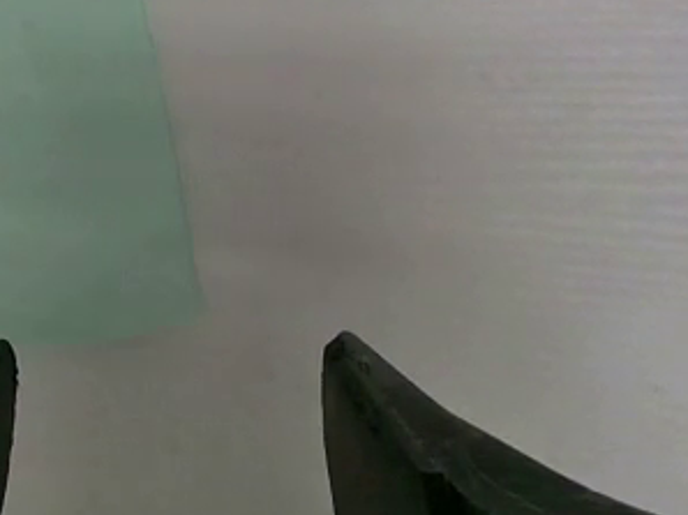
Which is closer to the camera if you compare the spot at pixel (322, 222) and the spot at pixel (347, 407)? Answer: The spot at pixel (347, 407)
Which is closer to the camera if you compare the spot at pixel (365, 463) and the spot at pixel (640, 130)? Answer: The spot at pixel (365, 463)
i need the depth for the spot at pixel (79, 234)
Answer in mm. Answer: 189 mm
